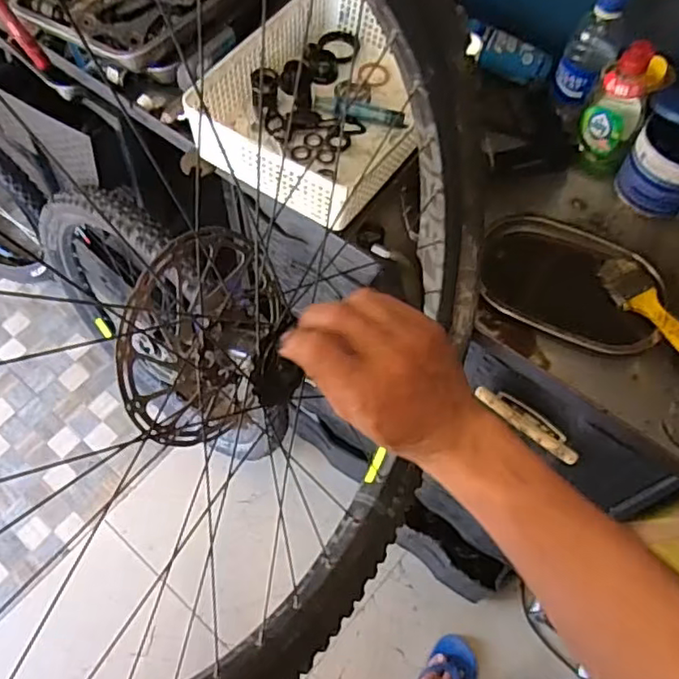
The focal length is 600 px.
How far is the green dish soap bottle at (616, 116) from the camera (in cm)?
73.4
